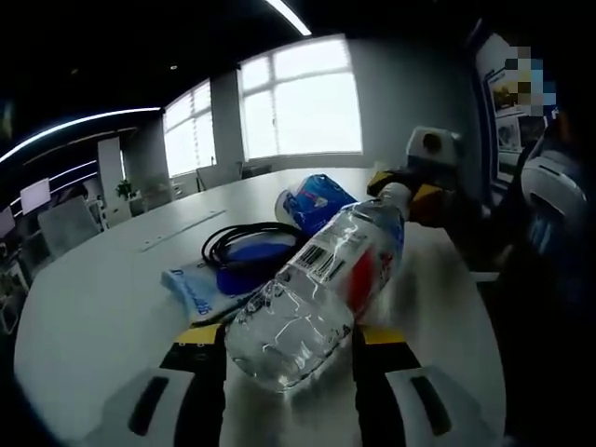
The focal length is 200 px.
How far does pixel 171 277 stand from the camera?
19.2cm

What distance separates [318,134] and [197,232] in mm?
2383

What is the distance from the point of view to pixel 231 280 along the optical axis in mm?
203

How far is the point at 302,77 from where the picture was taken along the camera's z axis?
2047 mm

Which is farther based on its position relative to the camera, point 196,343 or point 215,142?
point 215,142

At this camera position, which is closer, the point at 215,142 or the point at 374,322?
the point at 374,322

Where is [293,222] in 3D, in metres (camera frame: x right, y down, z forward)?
(-0.002, -0.020, 0.283)

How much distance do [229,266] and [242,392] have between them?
0.455 feet

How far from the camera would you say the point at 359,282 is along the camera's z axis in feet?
0.346

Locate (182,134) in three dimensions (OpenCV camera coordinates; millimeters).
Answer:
(-2385, -2161, 3300)

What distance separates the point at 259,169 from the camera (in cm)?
257.4

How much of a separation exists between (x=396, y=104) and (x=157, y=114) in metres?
5.097

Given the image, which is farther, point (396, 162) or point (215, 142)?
point (215, 142)

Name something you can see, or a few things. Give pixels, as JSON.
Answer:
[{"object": "clear water bottle", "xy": [321, 289]}]

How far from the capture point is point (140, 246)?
0.371 metres

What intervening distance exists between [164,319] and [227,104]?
135.72 inches

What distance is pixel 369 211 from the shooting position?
0.125 metres

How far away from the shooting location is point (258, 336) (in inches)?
3.54
